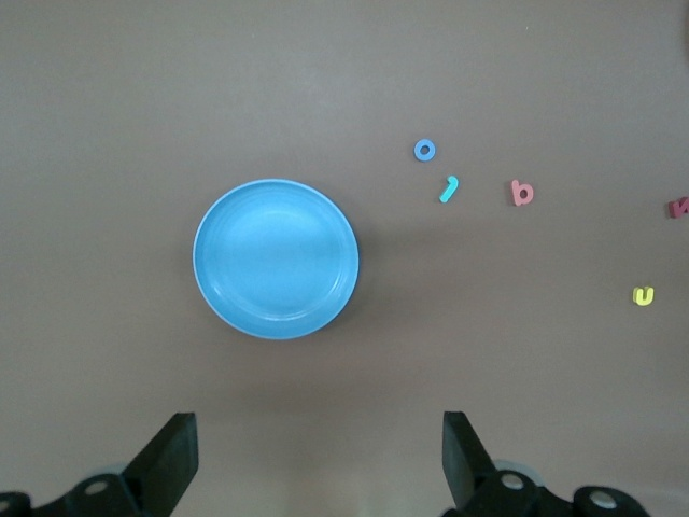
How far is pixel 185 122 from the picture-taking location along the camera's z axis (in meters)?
0.48

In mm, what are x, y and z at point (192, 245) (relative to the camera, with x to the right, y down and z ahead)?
(-192, -23, 515)

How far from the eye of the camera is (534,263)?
54.2 cm

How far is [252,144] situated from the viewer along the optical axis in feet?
1.61

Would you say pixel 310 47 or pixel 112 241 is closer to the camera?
pixel 310 47

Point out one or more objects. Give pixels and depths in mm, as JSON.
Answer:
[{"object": "blue plate", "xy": [275, 260], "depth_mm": 519}]

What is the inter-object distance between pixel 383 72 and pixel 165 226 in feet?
1.04

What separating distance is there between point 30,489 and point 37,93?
1.739 ft

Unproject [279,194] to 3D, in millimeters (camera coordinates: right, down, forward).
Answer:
(-81, -82, 497)

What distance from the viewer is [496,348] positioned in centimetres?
56.8

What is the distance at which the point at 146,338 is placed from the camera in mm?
540

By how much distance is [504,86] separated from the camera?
487mm

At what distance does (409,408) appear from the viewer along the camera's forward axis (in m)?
0.58

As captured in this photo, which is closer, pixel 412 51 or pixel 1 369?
pixel 412 51

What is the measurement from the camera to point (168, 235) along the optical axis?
0.51m

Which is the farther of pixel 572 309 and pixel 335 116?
pixel 572 309

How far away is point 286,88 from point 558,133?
329 mm

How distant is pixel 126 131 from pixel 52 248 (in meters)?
0.17
